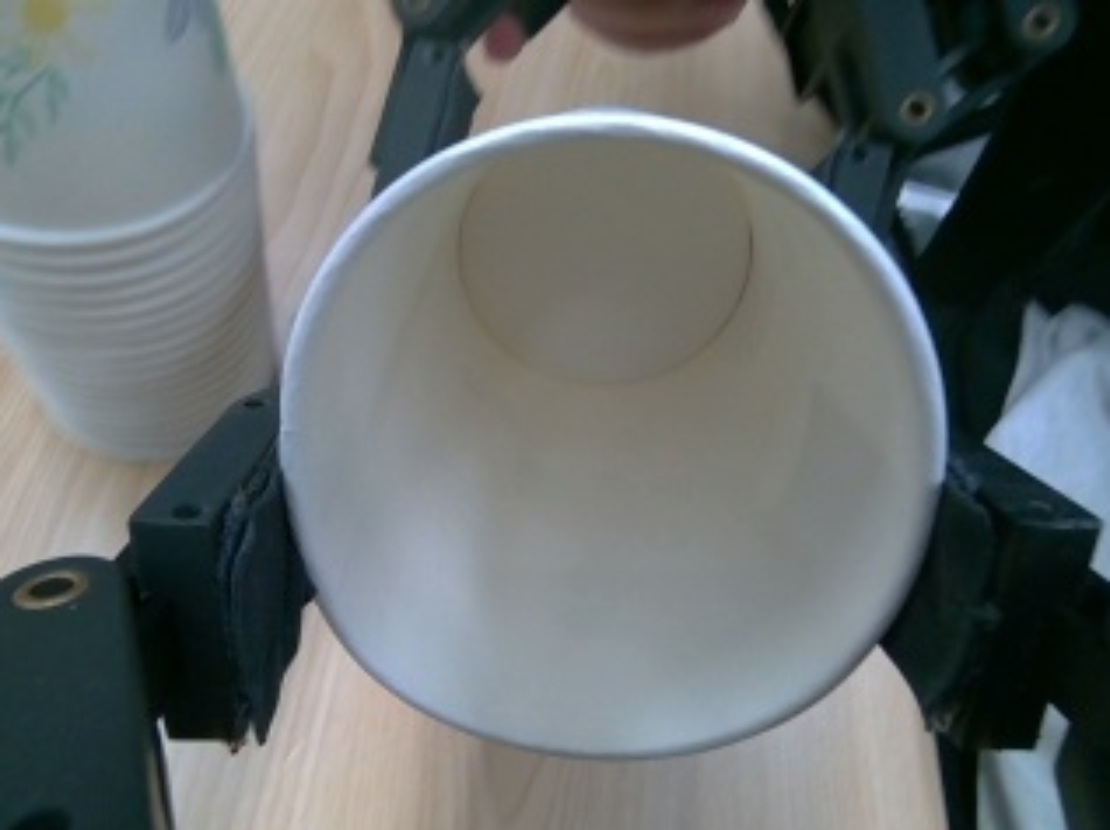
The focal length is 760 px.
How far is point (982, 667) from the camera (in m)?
0.072
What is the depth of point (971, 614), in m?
0.071
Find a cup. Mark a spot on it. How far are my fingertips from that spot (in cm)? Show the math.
Where the fingertips would meet: at (558, 434), depth: about 11.2 cm
Cup: at (611, 443), depth: about 13.6 cm
Forward = object depth - fingertip depth = 13.6 - 11.2 = 2.4 cm
Right of the fingertips: about 1.2 cm
Down from the fingertips: about 0.2 cm
Distance = sqrt(forward^2 + right^2 + down^2) = sqrt(2.4^2 + 1.2^2 + 0.2^2) = 2.7 cm
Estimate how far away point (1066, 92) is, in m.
0.355
